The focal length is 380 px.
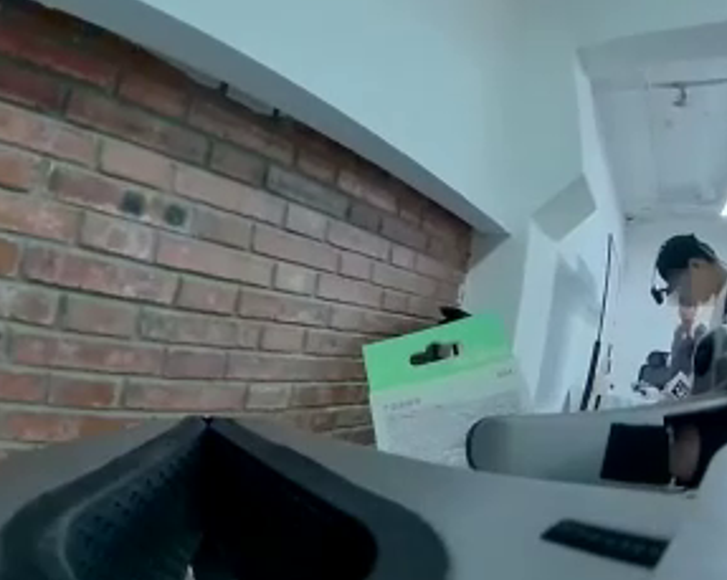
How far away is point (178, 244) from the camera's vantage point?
528 mm

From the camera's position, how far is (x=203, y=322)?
586 mm

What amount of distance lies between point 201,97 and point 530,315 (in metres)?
1.22

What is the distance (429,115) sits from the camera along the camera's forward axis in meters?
0.80

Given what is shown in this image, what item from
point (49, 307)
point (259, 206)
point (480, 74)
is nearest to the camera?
point (49, 307)

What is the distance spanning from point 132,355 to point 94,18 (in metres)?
0.49

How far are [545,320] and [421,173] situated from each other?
97.7cm

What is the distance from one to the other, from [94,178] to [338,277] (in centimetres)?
53.6

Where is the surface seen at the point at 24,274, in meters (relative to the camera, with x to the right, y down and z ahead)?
(-0.415, -0.005, 0.351)

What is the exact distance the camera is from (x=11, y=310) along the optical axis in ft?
1.13

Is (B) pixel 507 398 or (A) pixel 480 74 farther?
(A) pixel 480 74

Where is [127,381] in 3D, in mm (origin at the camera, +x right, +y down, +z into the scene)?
(-334, 150, 492)

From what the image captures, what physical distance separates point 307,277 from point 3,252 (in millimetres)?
542

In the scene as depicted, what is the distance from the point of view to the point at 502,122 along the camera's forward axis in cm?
116.3

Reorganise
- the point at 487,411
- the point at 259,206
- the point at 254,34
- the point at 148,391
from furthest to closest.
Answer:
the point at 259,206 → the point at 148,391 → the point at 254,34 → the point at 487,411

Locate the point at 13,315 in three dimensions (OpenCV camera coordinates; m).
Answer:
(-0.426, 0.050, 0.346)

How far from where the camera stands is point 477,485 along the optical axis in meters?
0.09

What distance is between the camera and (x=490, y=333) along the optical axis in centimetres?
19.7

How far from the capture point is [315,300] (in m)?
0.79

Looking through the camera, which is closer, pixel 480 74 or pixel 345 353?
pixel 345 353

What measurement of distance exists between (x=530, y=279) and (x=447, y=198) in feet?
1.60

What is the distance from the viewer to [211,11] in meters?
0.38

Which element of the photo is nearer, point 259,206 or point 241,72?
point 241,72
